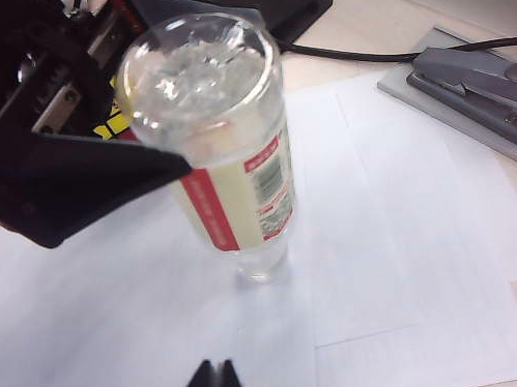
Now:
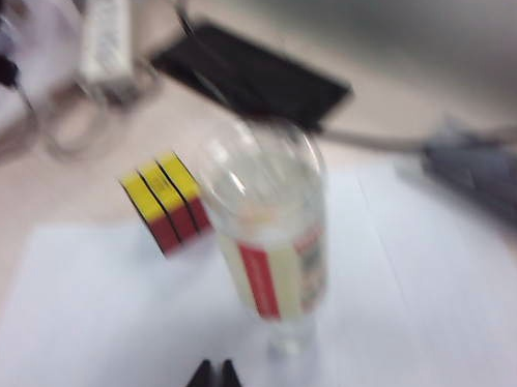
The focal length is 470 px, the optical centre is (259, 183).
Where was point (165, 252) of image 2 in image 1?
hidden
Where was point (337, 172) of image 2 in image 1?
[313, 89]
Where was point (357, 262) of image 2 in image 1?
[335, 186]
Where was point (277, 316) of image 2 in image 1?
[233, 244]
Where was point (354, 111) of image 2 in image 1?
[334, 23]
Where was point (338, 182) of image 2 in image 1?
[314, 101]
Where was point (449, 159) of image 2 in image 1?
[436, 68]
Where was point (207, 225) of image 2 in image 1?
hidden
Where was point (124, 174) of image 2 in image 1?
hidden
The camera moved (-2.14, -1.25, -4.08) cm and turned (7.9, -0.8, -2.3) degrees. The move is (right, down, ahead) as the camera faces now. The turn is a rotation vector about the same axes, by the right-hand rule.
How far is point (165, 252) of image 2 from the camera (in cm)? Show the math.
Match in image 1: hidden, so can't triangulate
Depth: about 44.2 cm
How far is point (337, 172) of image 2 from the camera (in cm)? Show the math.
Match in image 1: (313, 89)
Lens distortion: small
With the camera's turn undone = (313, 89) rotated by (-7.9, 0.8, 2.3) degrees = (321, 157)
Disparity in x = 321 - 337 = -16 px
Pixels from centre = 321 - 259 = 62 px
Depth = (focal length * move right - pixels from centre * move ahead) / disparity = (470 * (-2.14) - 62 * (-4.08)) / (-16) = (-1005.8 - (-252.96)) / (-16) = -752.84 / (-16) = 47.1 cm
